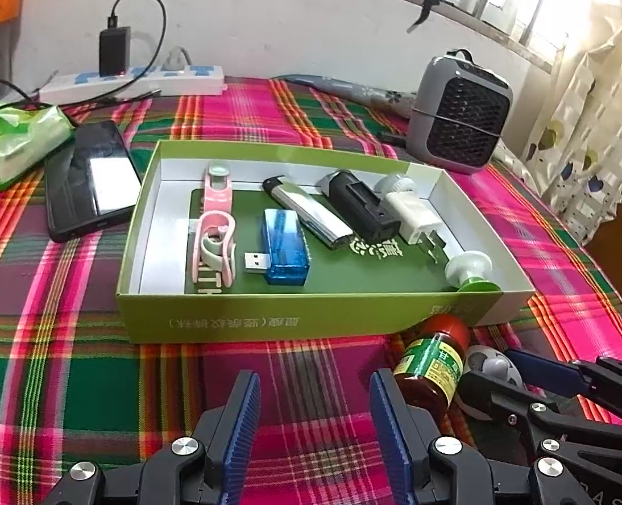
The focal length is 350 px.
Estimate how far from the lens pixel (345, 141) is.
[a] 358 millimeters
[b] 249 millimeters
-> [a] 358 millimeters
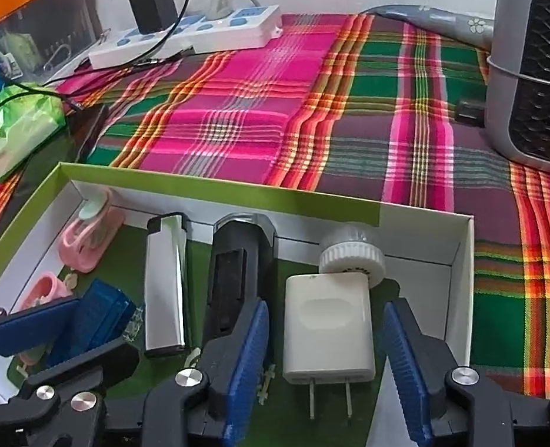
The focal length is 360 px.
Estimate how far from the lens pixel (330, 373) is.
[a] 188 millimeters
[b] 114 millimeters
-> [b] 114 millimeters
